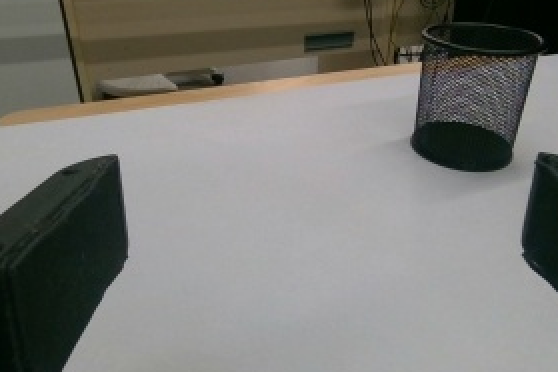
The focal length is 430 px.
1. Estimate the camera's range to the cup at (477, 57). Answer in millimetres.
301 mm.
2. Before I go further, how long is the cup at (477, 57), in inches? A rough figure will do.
5 in.
